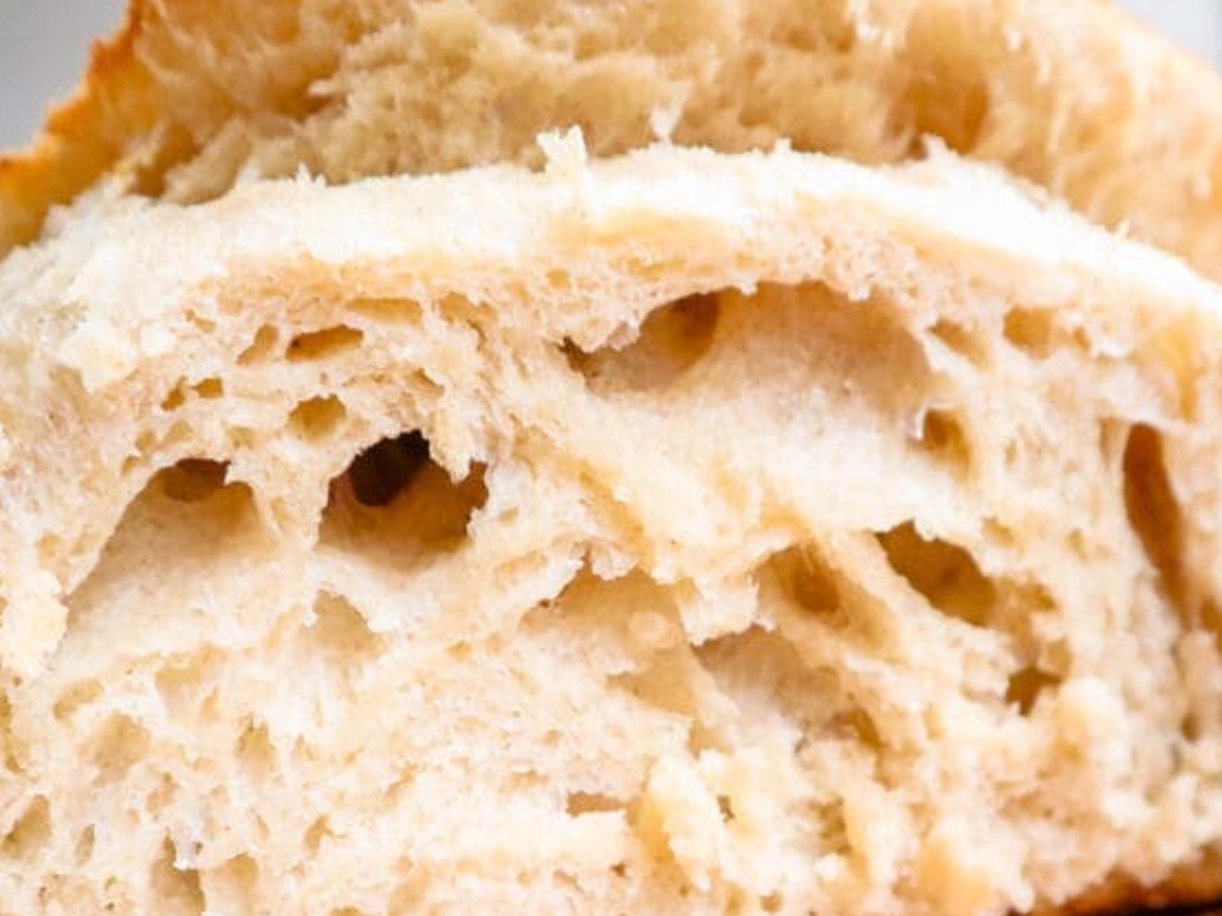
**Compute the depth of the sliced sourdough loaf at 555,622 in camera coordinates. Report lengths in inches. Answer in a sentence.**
The distance from the camera to the sliced sourdough loaf at 555,622 is 8.0 in.

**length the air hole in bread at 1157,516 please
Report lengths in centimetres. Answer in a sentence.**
The physical length of the air hole in bread at 1157,516 comes to roughly 2.1 cm.

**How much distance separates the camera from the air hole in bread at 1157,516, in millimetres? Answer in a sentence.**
The depth of the air hole in bread at 1157,516 is 229 mm.

